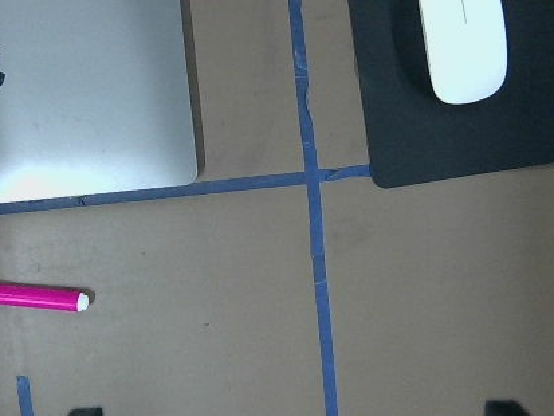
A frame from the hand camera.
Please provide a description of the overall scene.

A flat brownish surface is divided by lines of blue tape that cross near the middle. A flat silver object with a rounded corner lies at the upper left, and a white computer mouse rests on a dark pad at the upper right. A pink object with a white tip, resembling a marker, lies at the left edge.

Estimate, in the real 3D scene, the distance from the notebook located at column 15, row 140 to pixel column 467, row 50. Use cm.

About 34 cm.

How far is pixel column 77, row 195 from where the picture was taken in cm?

I'd estimate 48 cm.

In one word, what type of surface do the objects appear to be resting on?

Tabletop

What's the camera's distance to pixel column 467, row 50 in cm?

Around 45 cm.

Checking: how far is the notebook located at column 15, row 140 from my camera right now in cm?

The notebook located at column 15, row 140 sits about 46 cm away.

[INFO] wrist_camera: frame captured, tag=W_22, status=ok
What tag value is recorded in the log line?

W_22

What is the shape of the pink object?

A long, thin cylinder.

